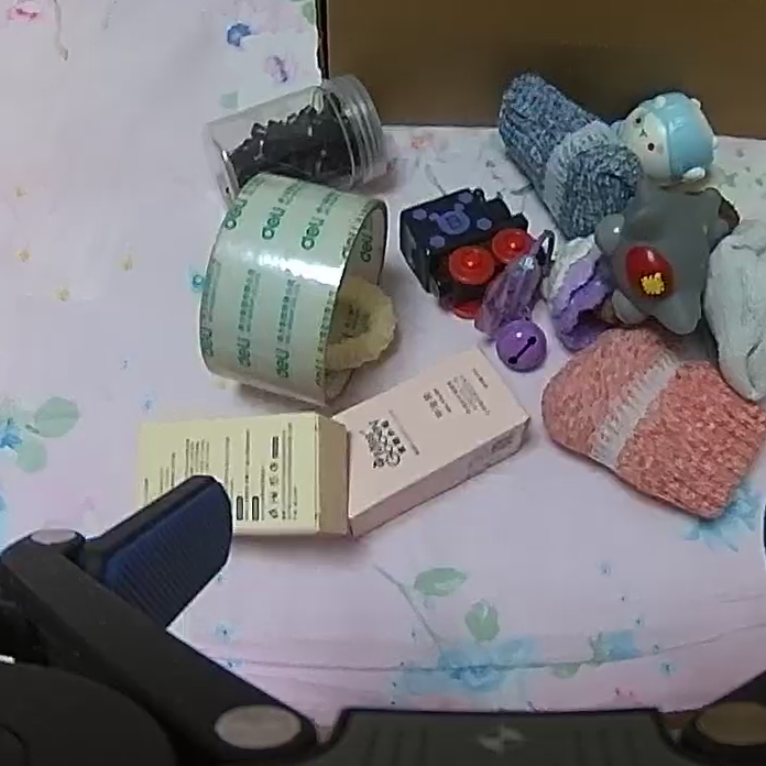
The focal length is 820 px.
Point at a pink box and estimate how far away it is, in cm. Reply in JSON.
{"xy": [456, 417], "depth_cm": 30.0}
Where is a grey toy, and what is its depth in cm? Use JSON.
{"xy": [658, 243], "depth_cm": 29.6}
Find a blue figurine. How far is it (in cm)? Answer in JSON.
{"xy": [670, 134], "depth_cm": 38.5}
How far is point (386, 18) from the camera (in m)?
0.355
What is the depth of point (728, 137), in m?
0.441
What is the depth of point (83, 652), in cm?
7.1
